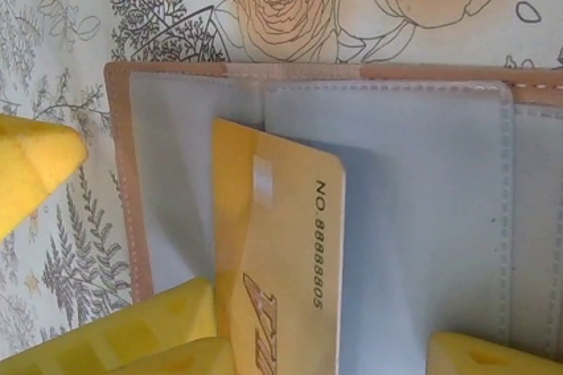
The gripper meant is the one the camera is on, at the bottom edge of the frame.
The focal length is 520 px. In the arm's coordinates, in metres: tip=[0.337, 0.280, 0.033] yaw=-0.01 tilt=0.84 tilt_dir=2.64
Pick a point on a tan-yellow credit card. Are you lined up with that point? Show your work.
Tan-yellow credit card: at (278, 189)
Where the gripper would land if lowered vertically: (394, 328)
Offset right in the picture ≈ -0.022 m
Offset up in the picture ≈ 0.029 m
Picture right, in the arm's axes = (cos(yaw), sin(yaw)) = (cos(-0.01), sin(-0.01)) = (1.000, -0.010)
Picture up, in the arm's axes = (-sin(yaw), cos(yaw)) = (0.010, 1.000)
Move = offset right × picture right + offset up × picture up = -0.022 × (1.000, -0.010) + 0.029 × (0.010, 1.000) = (-0.022, 0.029) m
Target = tip + move = (0.337, 0.280) + (-0.022, 0.029) = (0.315, 0.309) m
Length of the move = √((-0.022)² + 0.029²) = 0.036 m
Lined up (within 0.02 m)? 0.036 ≥ 0.02, so no
